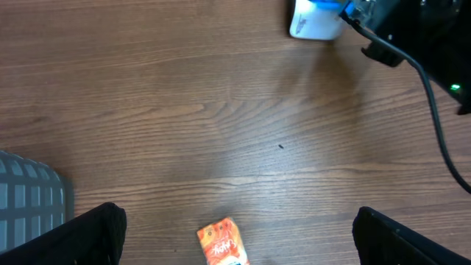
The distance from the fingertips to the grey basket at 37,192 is 10.9 inches.
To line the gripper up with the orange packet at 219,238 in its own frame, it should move 0.9 inches left and 7.7 inches down.
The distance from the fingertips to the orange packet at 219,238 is 9.9 inches.
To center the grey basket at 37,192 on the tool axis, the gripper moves 8.7 inches left and 4.0 inches down.
